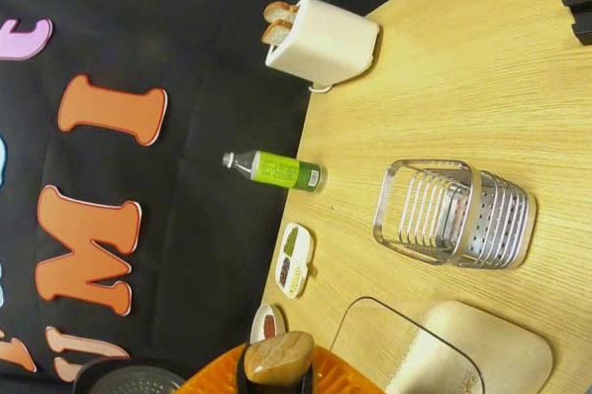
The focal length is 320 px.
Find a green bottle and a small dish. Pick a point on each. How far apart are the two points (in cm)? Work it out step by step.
Green bottle: at (277, 169), depth: about 58.5 cm
Small dish: at (267, 323), depth: about 73.7 cm
Gap in the image plane: about 40.9 cm
Depth gap = 73.7 - 58.5 = 15.2 cm
Distance = sqrt(gap in the image plane^2 + depth gap^2) = sqrt(40.9^2 + 15.2^2) = 43.6 cm
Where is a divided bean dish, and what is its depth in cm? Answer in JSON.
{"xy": [295, 260], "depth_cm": 66.9}
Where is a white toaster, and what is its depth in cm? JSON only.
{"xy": [321, 42], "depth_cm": 43.7}
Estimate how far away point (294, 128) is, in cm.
84.7
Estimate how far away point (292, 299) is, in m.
0.692
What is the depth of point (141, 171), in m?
0.767
